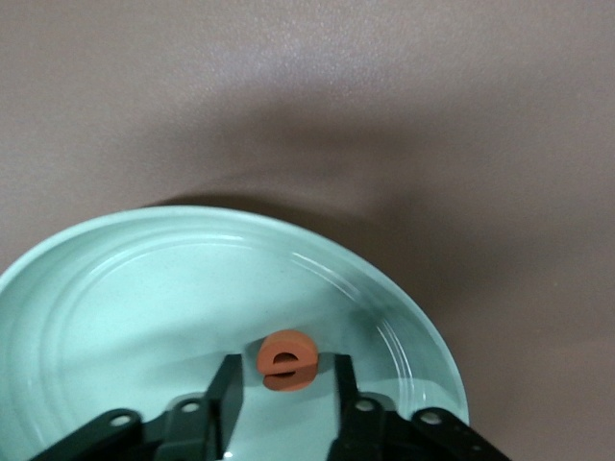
The green plate at [115, 288] and point [479, 20]: which one is nearer to the camera? Point [479, 20]
Point [137, 326] and point [407, 77]: which one is nearer to the camera? Point [407, 77]
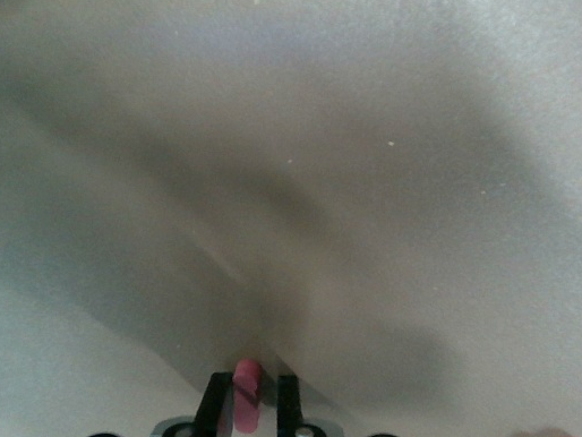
Point [463, 1] and point [309, 280]: which one is nearer to the camera? Point [463, 1]
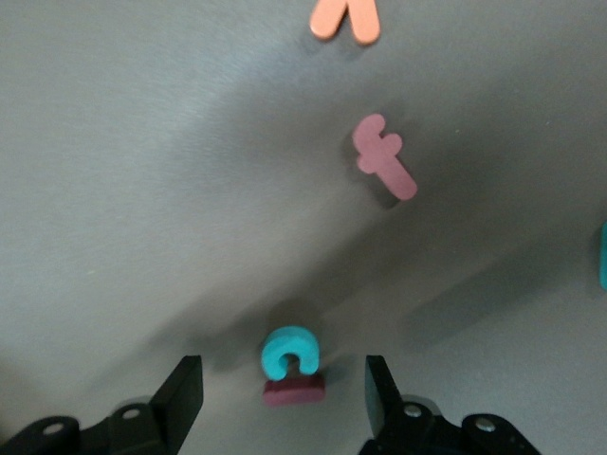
Point [472, 118] and the dark red bar at [292, 389]: which one is nearer to the camera? Point [472, 118]
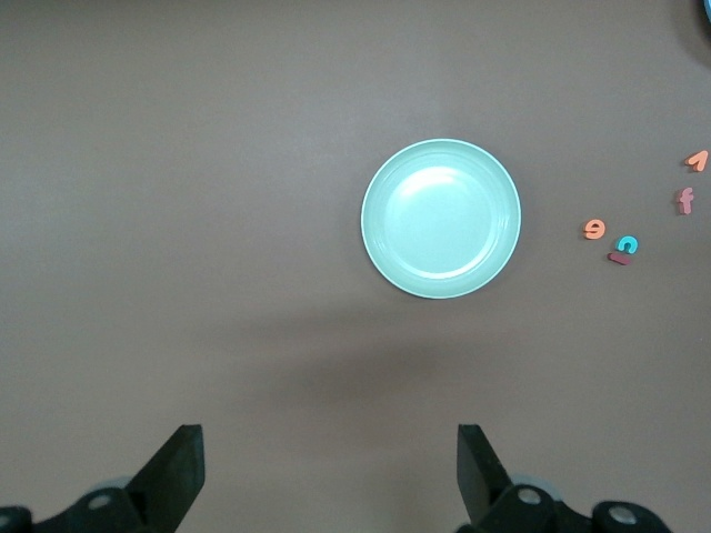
Point [493, 488] and point [327, 392]: which one is nearer to the camera? Point [493, 488]
